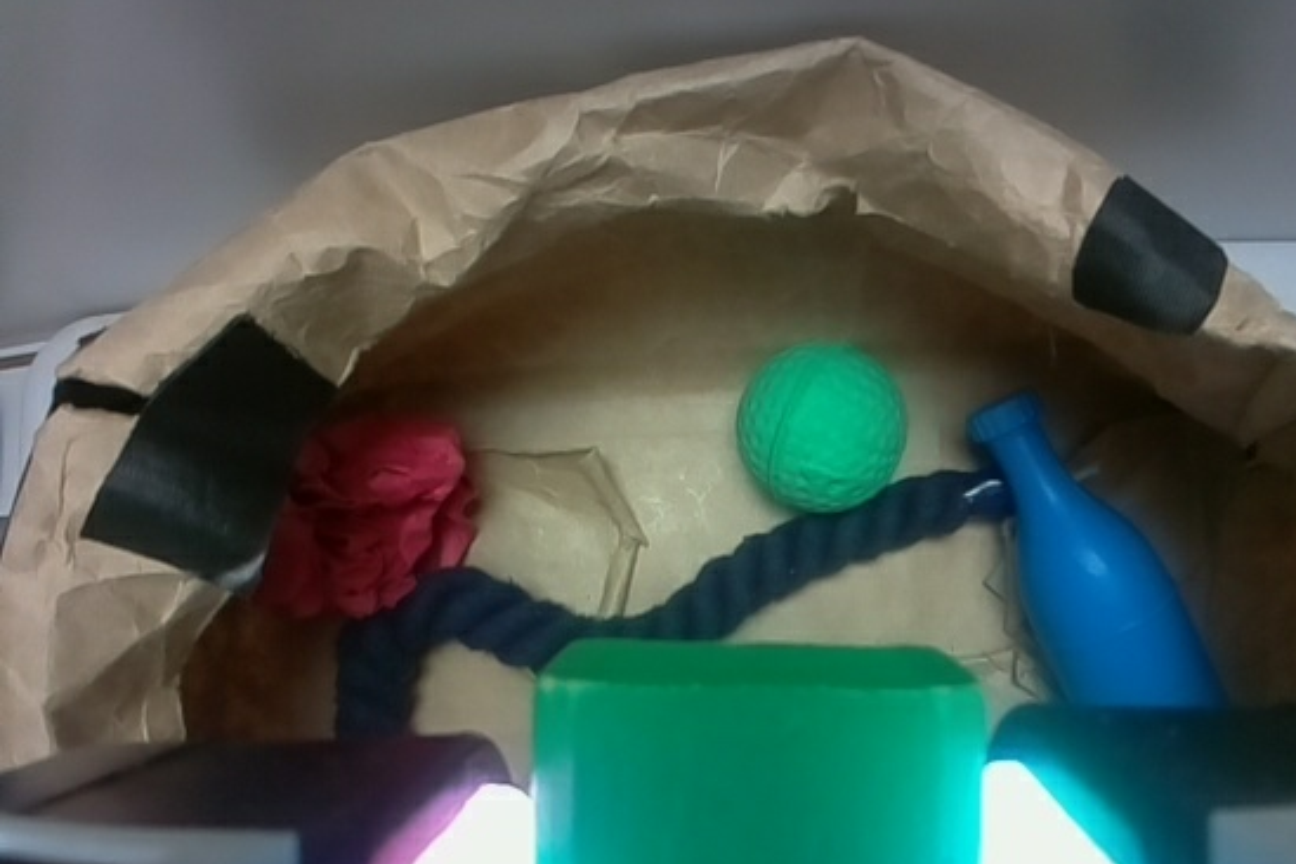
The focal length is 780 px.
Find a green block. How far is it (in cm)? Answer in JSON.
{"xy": [758, 853], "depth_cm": 6.7}
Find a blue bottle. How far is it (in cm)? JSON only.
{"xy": [1091, 591], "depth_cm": 17.5}
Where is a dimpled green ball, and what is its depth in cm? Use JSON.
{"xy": [820, 423], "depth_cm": 17.6}
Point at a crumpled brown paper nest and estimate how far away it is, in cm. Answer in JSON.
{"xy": [709, 142], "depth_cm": 12.3}
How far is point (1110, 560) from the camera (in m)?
0.17
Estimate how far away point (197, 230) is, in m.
0.17
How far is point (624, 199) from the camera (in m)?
0.12
